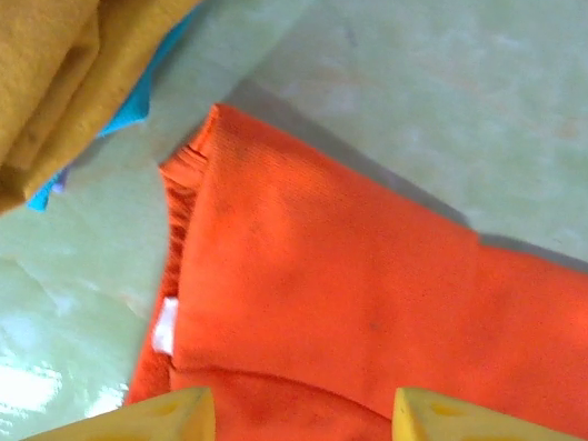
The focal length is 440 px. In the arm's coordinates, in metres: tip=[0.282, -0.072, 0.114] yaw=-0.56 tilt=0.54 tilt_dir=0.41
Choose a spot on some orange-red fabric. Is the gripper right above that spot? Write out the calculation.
Orange-red fabric: at (328, 294)
Spot straight below the gripper: (236, 305)
Gap right in the picture ~ 0.039 m
Gap up in the picture ~ 0.002 m
Picture right, in the arm's axes = (cos(yaw), sin(yaw)) = (cos(-0.56), sin(-0.56)) = (0.847, -0.531)
Picture up, in the arm's axes = (-sin(yaw), cos(yaw)) = (0.531, 0.847)
Move = gap right * picture right + gap up * picture up = 0.039 * (0.847, -0.531) + 0.002 * (0.531, 0.847) = (0.034, -0.019) m
Goal = tip + move = (0.282, -0.072) + (0.034, -0.019) = (0.316, -0.091) m
Distance to move = sqrt(0.034**2 + (-0.019)**2) = 0.039 m
Lined up (within 0.02 m)? 0.039 >= 0.02, so no
